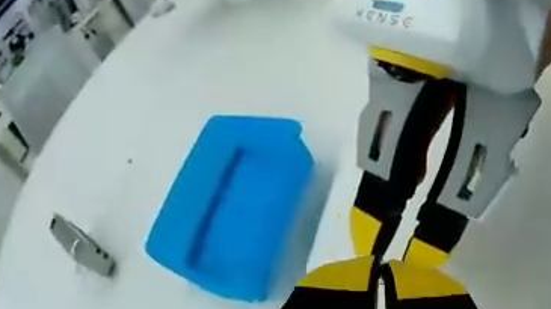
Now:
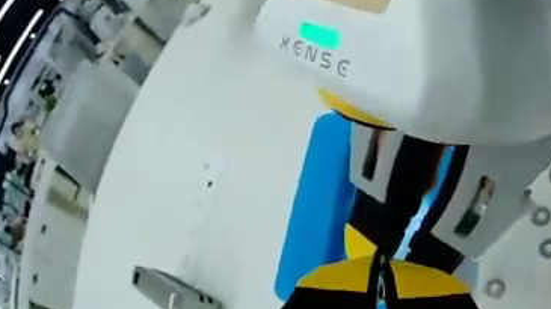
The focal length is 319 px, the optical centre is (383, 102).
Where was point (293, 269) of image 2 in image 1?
[163, 233]
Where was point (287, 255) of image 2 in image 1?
[160, 220]
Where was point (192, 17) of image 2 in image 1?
[158, 10]
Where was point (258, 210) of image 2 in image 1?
[159, 188]
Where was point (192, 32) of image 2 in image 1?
[154, 24]
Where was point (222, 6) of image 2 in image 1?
[185, 6]
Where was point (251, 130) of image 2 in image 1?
[172, 121]
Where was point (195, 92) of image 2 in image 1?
[140, 80]
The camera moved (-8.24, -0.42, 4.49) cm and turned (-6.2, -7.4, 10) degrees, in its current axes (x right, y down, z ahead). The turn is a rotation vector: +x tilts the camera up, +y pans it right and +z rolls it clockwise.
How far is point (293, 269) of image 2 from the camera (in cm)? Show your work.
Same point in image 1: (163, 233)
Lens distortion: too large to triangulate
Estimated depth ≈ 22.6 cm
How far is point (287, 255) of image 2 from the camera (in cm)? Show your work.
Same point in image 1: (160, 220)
Lens distortion: too large to triangulate
Estimated depth ≈ 22.5 cm
